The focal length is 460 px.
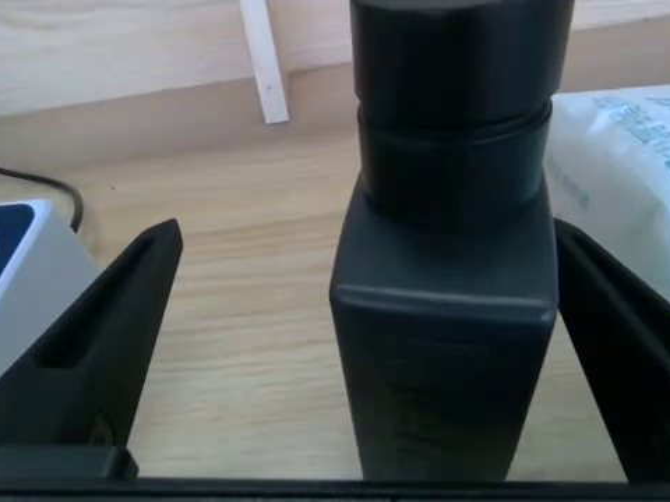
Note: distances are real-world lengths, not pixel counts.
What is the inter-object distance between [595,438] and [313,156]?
0.699 ft

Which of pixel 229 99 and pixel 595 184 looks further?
pixel 229 99

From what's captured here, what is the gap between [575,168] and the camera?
18.4 cm

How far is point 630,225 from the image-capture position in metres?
0.154

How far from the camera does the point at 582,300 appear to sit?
0.327ft

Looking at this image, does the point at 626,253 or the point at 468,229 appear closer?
the point at 468,229

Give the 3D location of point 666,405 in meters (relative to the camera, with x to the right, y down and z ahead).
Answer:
(0.054, 0.025, 0.074)

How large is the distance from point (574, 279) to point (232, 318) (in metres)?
0.142

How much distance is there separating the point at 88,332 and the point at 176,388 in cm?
10.5

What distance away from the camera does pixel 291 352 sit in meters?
0.184

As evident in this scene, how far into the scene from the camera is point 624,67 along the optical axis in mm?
326

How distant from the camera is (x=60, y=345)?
0.078 metres

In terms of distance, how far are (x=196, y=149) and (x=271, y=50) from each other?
86 millimetres

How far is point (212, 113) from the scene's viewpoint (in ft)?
1.184

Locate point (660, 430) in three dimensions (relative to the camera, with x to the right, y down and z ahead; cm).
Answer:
(5.4, 3.0, 7.6)

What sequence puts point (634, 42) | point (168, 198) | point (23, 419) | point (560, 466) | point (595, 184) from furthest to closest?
1. point (634, 42)
2. point (168, 198)
3. point (595, 184)
4. point (560, 466)
5. point (23, 419)

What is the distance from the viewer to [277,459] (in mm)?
152

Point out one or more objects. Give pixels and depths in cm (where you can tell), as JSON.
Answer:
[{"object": "black bottle", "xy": [448, 279]}, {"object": "white packet", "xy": [666, 168], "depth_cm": 14.5}]
